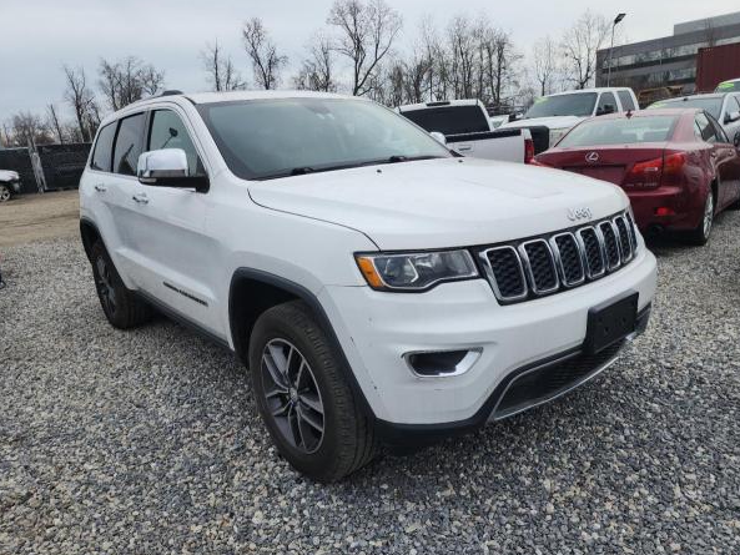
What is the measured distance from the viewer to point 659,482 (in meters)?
2.36

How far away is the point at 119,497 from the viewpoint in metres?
2.57

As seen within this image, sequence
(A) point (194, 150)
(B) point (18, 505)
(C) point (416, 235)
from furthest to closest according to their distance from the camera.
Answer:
(A) point (194, 150), (B) point (18, 505), (C) point (416, 235)

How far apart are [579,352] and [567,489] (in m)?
0.64

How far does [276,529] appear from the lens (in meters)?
2.28

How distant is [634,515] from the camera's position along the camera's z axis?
219 centimetres

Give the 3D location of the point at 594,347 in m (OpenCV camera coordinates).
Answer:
(0.88, 0.27, 2.21)

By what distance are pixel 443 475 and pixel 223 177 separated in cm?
173

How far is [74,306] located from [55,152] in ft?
63.2

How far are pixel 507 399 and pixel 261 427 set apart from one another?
1.50m

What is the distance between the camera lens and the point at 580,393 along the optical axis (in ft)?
10.2

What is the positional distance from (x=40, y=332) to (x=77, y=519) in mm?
3270

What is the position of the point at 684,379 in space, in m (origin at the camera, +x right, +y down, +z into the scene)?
(1.79, 0.58, 3.21)

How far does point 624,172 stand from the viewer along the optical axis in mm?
5376

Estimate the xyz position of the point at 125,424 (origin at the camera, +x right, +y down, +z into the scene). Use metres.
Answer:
(-1.40, 0.84, 3.25)

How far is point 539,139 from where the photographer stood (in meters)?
8.46

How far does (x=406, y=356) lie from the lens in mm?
1939

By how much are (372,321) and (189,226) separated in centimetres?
144

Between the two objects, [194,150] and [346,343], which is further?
[194,150]

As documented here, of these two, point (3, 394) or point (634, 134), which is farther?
point (634, 134)

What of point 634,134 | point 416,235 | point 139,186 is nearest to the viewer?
point 416,235

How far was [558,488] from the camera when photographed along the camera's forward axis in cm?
238

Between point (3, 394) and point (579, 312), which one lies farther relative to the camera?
point (3, 394)
